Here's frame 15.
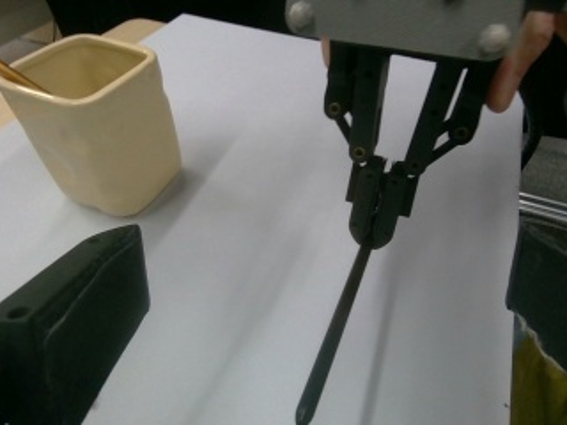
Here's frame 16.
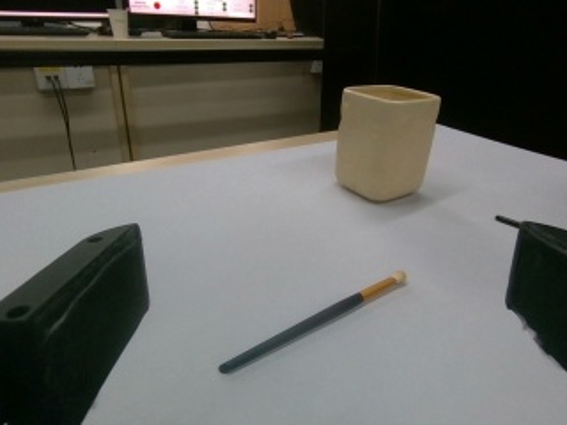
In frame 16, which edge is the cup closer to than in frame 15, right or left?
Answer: Right.
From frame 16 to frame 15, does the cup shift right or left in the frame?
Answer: Left.
